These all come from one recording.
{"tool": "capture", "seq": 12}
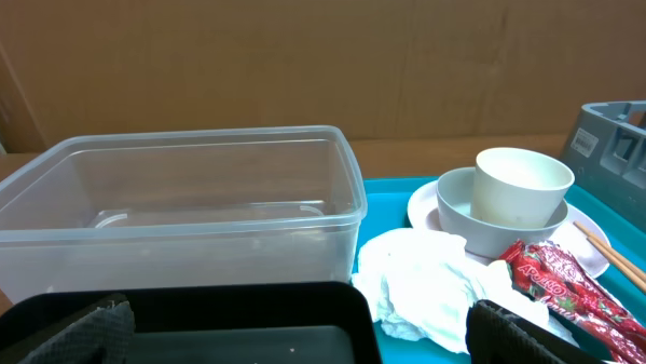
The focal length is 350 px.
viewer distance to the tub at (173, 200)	43.8 cm.
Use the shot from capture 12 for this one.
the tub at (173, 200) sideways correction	16.1 cm left.
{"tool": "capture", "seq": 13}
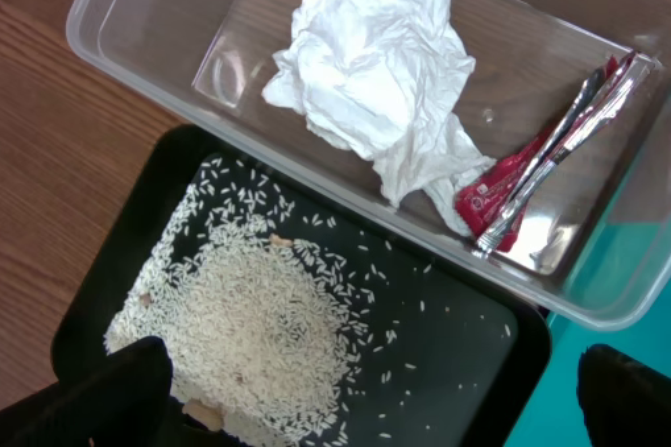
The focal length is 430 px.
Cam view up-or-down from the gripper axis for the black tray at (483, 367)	Down.
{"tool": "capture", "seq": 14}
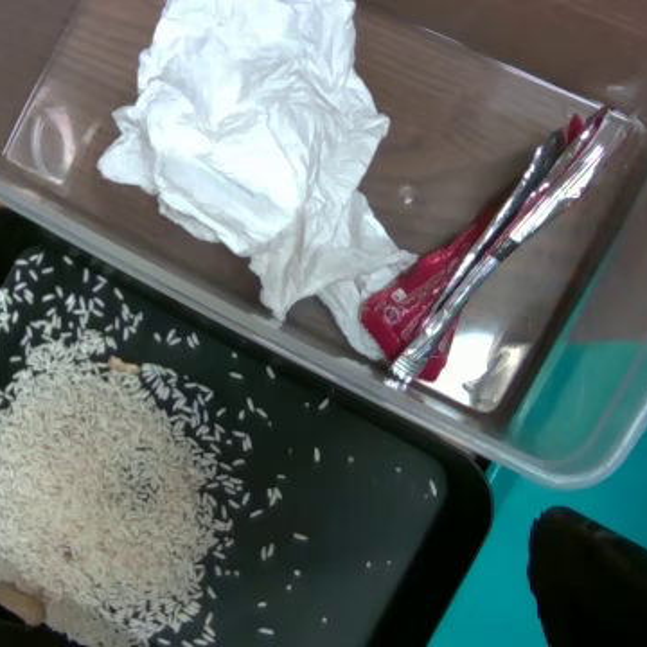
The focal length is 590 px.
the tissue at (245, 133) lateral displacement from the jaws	0.4 cm left.
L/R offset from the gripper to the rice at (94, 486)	8.1 cm left.
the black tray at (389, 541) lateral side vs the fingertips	Right.
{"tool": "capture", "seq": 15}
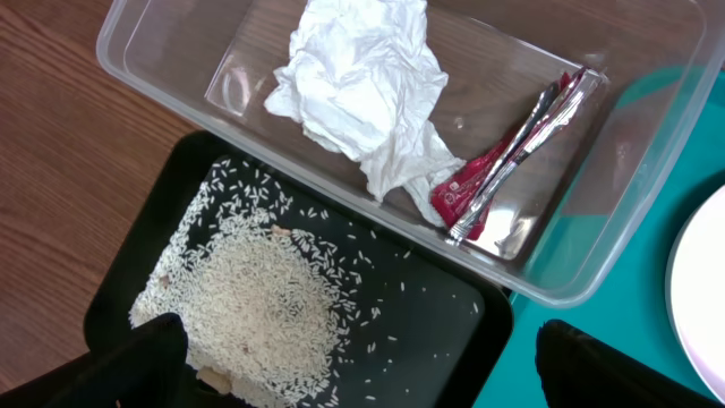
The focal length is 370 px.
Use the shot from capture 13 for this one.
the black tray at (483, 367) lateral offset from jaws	6.9 cm right.
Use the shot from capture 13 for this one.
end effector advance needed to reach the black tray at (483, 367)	13.3 cm.
